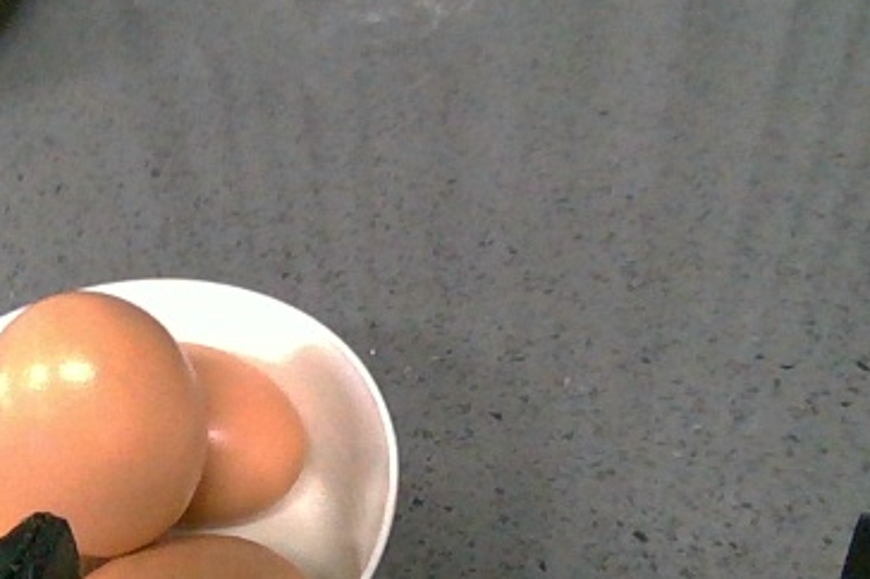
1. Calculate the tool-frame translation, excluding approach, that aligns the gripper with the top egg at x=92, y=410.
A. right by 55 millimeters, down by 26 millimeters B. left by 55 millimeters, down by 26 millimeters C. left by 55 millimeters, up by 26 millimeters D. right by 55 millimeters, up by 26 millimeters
B
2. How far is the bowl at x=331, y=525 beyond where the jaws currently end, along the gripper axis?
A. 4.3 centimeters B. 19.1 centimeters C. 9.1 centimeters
C
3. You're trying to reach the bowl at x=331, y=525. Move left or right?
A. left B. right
A
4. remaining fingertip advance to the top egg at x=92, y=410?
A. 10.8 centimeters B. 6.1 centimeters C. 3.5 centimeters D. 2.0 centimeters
B
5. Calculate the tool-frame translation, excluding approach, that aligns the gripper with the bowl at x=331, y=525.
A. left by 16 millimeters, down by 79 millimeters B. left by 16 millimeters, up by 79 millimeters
A
